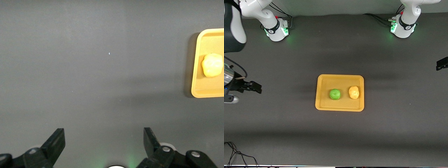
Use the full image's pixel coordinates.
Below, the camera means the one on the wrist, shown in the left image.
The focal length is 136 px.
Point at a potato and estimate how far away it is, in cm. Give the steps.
Position in the image: (211, 65)
Edge pixels: (211, 53), (214, 77)
Apparent size = √((214 - 211)² + (77 - 53)²) = 24 px
Actual size ≈ 8.8 cm
Distance = focal length × actual size / apparent size = 136 × 8.8 / 24 = 49.9 cm
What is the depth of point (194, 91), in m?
0.546
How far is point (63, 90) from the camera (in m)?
0.563
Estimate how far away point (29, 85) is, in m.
0.556
